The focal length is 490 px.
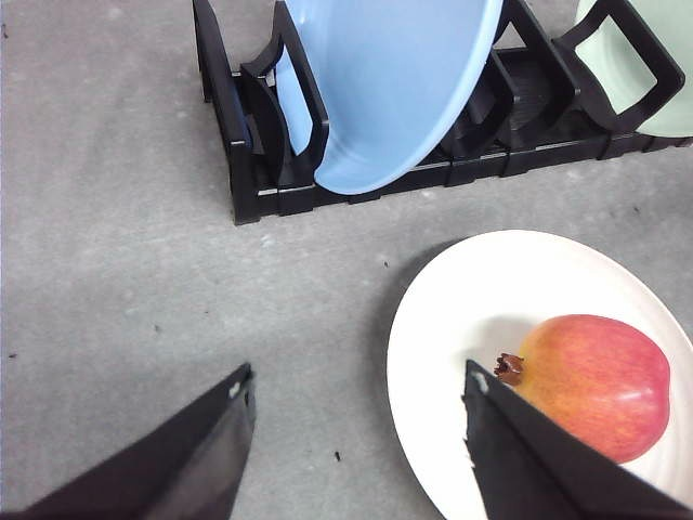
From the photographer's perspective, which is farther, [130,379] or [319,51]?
[319,51]

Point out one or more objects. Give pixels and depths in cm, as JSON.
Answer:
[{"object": "pomegranate", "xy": [596, 384], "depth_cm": 23.6}, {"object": "white plate", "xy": [476, 294], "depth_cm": 32.9}]

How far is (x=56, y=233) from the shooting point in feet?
0.988

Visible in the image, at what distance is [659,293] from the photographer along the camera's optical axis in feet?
1.195

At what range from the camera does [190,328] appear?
0.948ft

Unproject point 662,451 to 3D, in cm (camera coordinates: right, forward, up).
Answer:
(18.4, 30.1, -11.7)

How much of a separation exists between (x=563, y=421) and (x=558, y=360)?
0.030 meters

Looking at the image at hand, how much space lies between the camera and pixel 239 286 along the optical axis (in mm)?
307

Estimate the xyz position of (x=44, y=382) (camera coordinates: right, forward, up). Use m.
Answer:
(-0.167, 0.261, -0.065)

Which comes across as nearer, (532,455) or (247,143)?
(532,455)

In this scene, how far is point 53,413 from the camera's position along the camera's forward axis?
25.5 centimetres

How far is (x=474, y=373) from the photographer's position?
117mm

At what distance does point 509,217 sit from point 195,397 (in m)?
0.251

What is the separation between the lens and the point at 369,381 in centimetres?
29.5

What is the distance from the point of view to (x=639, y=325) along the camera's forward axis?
1.091 ft

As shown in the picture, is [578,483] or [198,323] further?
[198,323]

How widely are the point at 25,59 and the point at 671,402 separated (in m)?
0.503

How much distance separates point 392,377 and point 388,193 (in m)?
0.140
